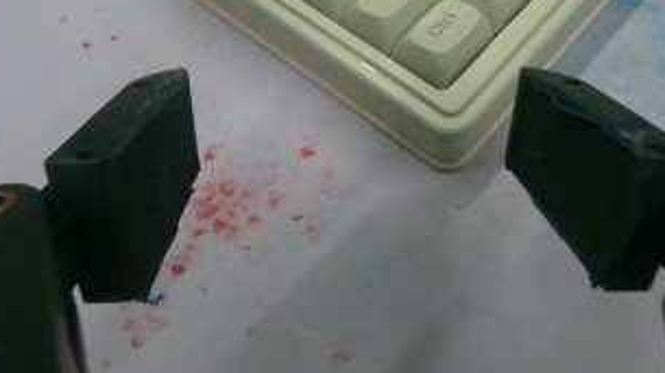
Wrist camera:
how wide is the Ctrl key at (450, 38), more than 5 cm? no
